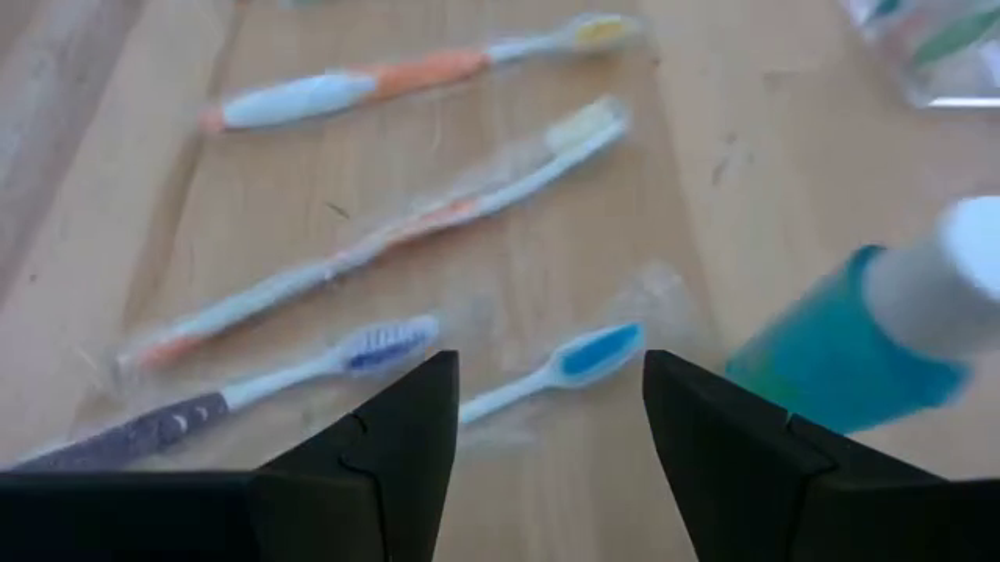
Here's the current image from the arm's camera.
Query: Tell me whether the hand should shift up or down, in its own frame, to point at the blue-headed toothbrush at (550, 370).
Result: down
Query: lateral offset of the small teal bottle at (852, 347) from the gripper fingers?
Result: 61 millimetres to the right
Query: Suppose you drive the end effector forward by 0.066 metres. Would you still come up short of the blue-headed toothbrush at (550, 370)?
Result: no
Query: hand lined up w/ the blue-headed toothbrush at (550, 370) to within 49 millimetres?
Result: yes
